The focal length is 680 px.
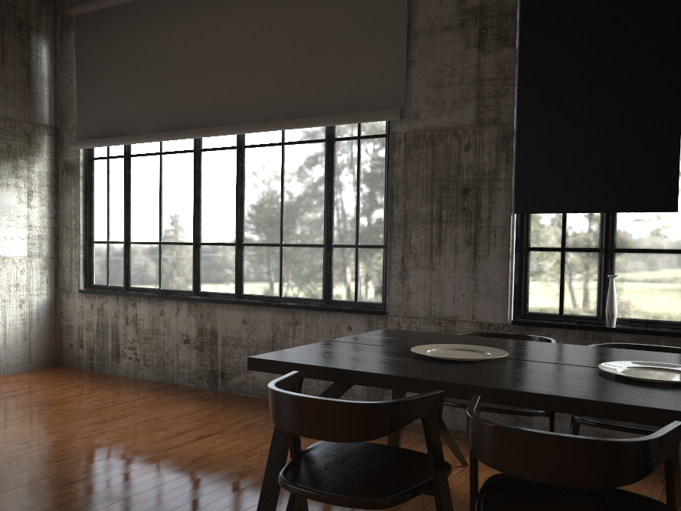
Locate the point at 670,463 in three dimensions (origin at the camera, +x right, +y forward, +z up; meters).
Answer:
(1.14, 2.34, -0.72)

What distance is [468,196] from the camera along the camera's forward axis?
589cm

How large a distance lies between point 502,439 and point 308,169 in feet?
15.9

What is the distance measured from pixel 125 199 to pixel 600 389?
6513 mm

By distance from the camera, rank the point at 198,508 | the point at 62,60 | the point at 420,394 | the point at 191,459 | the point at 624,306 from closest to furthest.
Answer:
the point at 420,394 → the point at 198,508 → the point at 191,459 → the point at 624,306 → the point at 62,60

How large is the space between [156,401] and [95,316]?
2074 mm

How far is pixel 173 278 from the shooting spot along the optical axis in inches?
306

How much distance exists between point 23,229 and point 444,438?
597 cm

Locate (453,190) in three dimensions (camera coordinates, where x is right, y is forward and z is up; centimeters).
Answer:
(98, 596, 56)

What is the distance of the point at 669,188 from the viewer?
512cm

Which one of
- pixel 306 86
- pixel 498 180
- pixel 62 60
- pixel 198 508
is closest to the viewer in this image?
pixel 198 508

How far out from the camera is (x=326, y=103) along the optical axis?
6547mm

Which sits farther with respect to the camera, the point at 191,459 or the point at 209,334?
the point at 209,334

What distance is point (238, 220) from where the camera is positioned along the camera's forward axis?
23.8 feet

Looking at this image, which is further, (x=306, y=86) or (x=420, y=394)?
(x=306, y=86)

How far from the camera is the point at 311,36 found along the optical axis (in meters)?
6.65

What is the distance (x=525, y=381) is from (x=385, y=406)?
766mm

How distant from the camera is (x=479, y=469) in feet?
16.0

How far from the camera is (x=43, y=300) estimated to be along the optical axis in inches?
332

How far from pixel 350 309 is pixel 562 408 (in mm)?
3769

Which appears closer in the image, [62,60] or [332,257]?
[332,257]

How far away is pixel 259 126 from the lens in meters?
6.83

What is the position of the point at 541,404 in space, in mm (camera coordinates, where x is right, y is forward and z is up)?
(821, 2777, -608)
